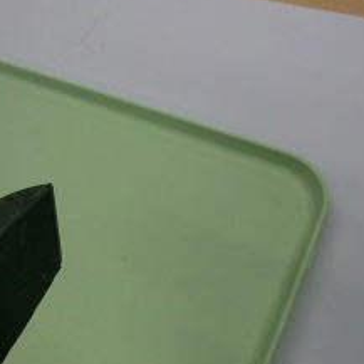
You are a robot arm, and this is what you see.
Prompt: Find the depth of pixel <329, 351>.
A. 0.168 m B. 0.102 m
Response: A. 0.168 m

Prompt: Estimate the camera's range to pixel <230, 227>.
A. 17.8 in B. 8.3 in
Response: B. 8.3 in

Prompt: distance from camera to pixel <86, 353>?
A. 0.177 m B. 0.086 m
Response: A. 0.177 m

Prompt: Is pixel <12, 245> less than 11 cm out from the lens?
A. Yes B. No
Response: A. Yes

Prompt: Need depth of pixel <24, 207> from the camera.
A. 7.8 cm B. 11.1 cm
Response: A. 7.8 cm

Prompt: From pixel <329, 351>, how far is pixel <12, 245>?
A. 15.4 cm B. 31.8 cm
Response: A. 15.4 cm

